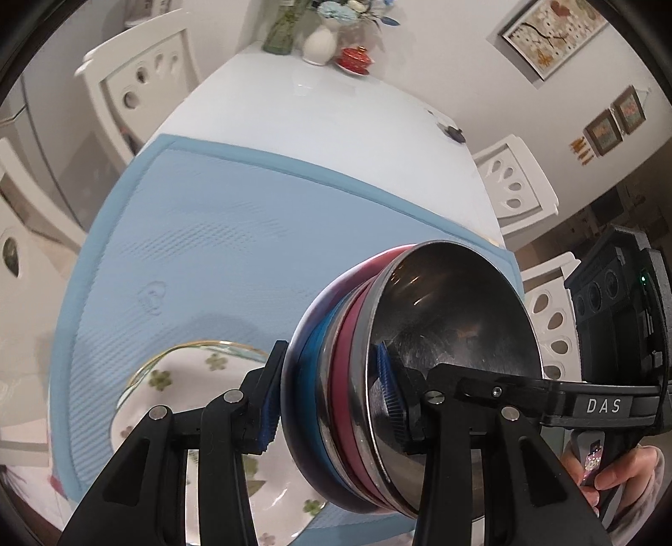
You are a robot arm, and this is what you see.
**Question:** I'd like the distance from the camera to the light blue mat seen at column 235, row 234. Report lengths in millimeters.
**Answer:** 251 mm

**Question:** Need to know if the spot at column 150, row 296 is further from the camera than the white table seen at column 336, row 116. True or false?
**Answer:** false

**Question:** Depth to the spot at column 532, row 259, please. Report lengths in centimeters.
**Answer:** 199.0 cm

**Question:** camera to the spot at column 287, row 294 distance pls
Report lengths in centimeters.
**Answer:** 24.8 cm

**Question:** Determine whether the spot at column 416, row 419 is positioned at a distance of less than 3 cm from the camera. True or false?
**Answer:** false

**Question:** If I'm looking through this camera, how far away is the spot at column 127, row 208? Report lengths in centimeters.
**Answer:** 21.0 cm

